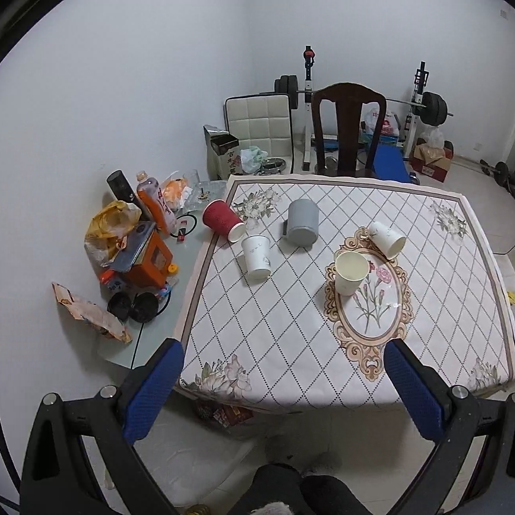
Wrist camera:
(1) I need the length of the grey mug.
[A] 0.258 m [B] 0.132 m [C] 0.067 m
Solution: B
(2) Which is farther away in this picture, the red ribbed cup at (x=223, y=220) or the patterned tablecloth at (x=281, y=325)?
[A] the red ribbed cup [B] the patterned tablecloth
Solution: A
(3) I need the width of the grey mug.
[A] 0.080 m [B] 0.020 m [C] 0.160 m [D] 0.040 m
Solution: A
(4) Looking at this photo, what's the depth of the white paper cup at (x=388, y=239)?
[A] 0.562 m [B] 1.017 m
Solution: A
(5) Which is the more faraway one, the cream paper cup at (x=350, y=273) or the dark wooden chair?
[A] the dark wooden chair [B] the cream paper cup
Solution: A
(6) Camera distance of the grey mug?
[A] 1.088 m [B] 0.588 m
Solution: B
